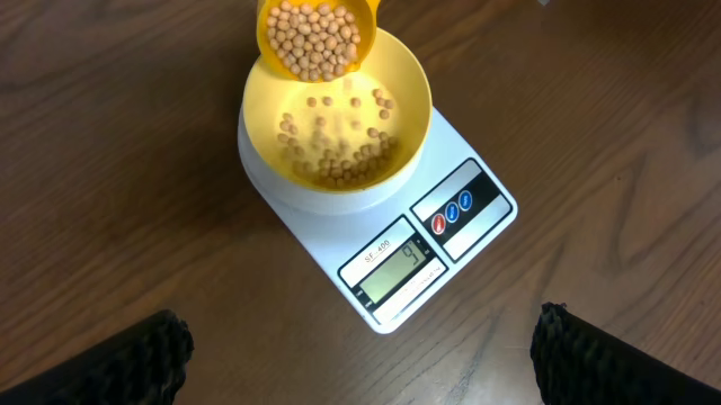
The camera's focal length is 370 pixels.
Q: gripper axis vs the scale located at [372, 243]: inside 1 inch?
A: Nope
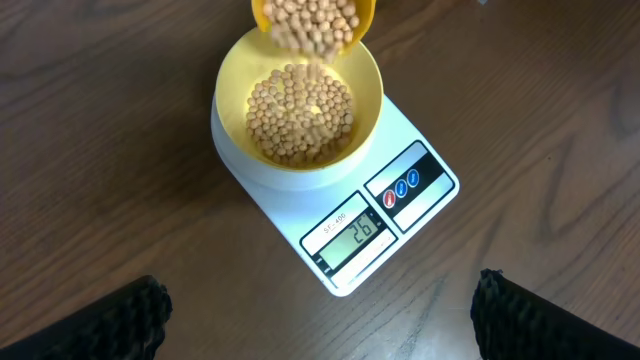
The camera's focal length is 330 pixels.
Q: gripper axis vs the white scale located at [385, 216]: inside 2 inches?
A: Nope
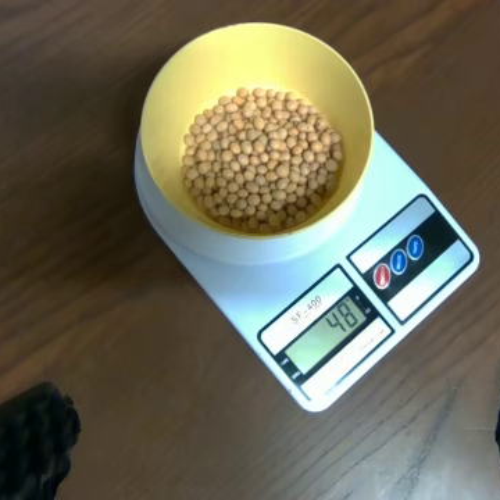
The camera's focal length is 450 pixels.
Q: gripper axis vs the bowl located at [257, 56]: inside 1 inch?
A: Nope
